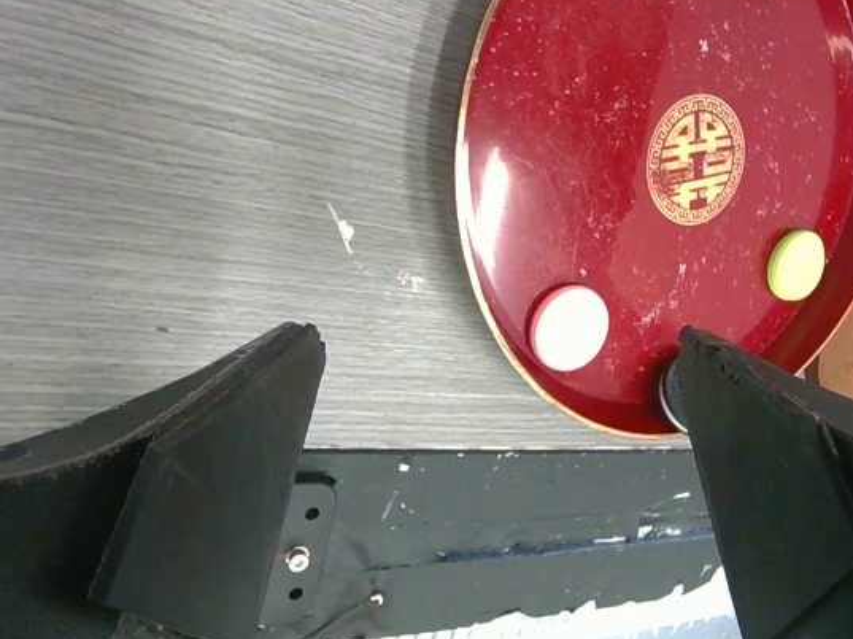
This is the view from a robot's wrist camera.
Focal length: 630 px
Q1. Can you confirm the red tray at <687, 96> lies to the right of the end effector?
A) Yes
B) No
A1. A

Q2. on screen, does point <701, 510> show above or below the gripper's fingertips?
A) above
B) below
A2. B

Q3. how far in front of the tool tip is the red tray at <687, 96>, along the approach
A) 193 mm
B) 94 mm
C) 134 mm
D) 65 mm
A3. A

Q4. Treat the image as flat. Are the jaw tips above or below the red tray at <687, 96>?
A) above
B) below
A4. B

